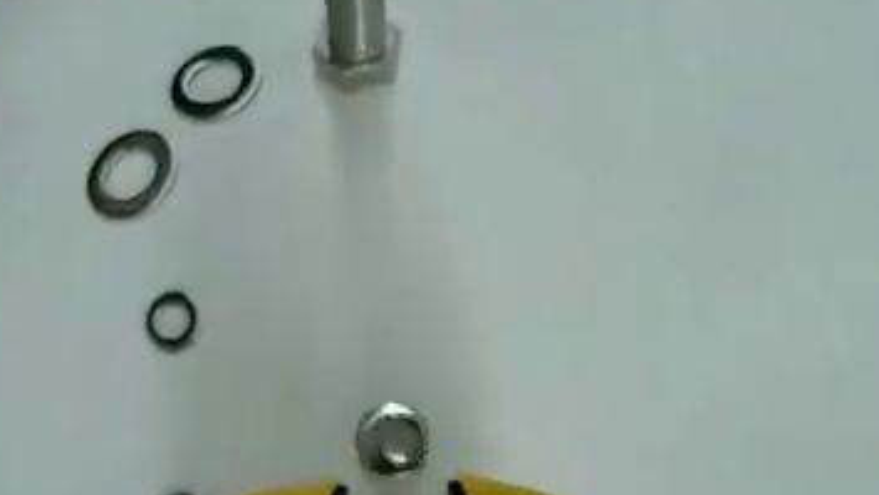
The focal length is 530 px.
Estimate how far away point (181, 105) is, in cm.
18.3
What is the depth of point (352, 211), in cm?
16.6
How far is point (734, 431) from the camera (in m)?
0.136
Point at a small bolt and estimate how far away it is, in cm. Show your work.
Pixel: (394, 439)
Edges: (357, 438), (427, 438)
Size in pixels = 427 - 357 = 70 px
Physical size ≈ 1.9 cm
Depth = focal length × physical size / size in pixels = 530 × 1.9 / 70 = 14.4 cm
